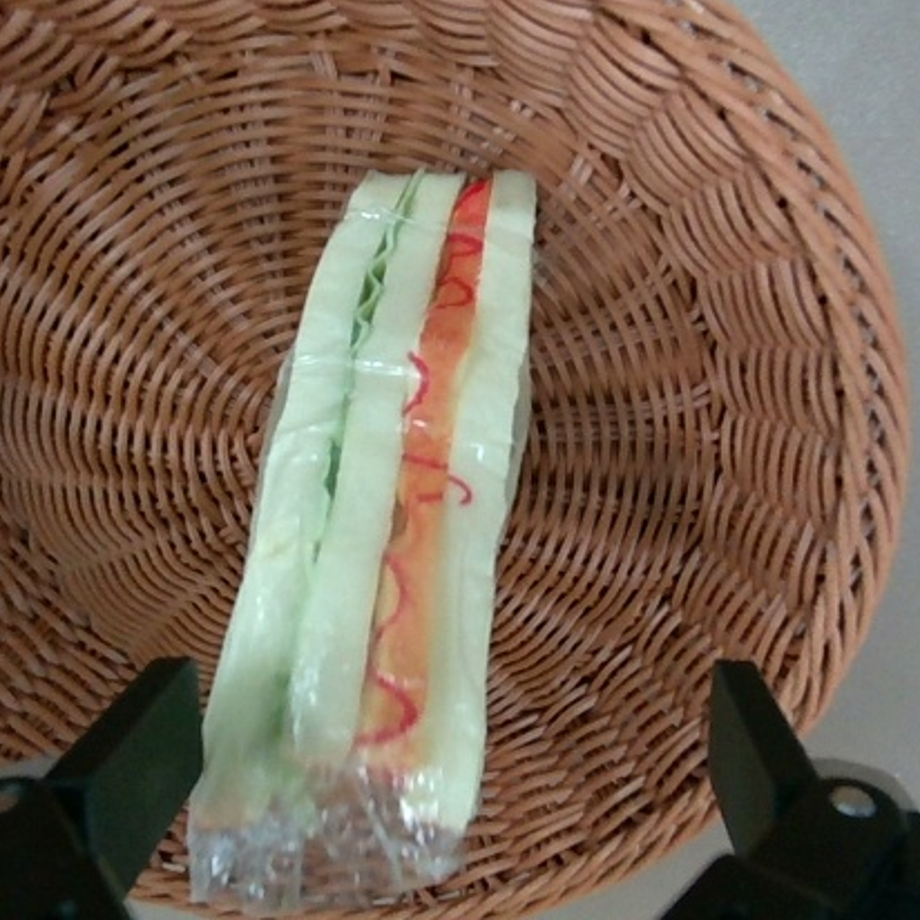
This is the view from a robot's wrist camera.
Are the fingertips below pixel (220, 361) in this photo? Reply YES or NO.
YES.
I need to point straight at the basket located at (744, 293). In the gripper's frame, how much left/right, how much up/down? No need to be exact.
Right by 0.07 metres, up by 0.07 metres.
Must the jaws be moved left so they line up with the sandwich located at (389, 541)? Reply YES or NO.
YES.
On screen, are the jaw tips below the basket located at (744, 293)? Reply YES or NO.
YES.
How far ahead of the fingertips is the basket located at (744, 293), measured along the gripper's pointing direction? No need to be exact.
0.07 metres.
